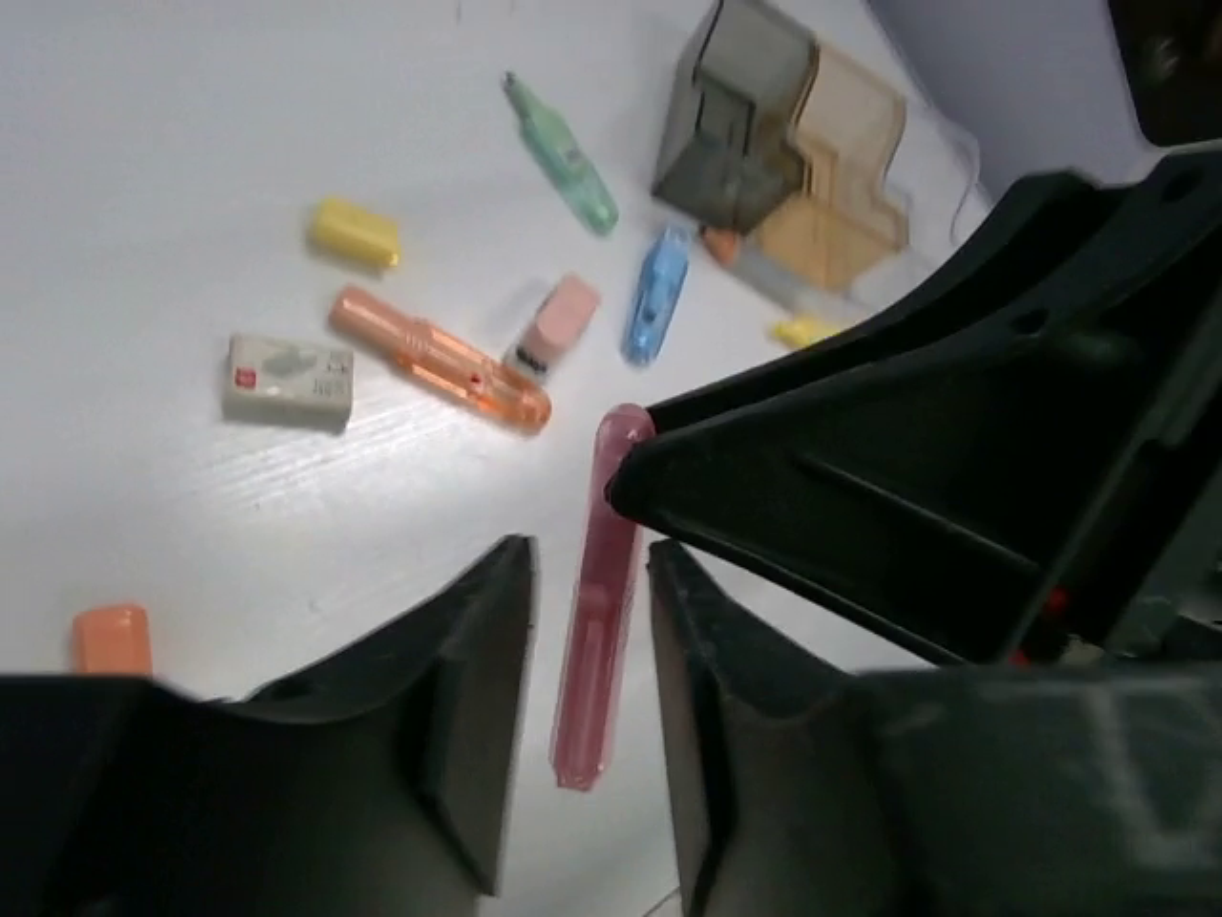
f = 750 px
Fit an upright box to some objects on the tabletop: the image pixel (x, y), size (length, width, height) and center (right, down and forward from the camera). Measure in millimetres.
- white rectangular block: [270, 381], [50, 34, 16], [-144, -33, 335] mm
- yellow block: [338, 226], [42, 22, 18], [-127, -110, 375] mm
- pink block: [566, 314], [54, 25, 39], [-30, -69, 398] mm

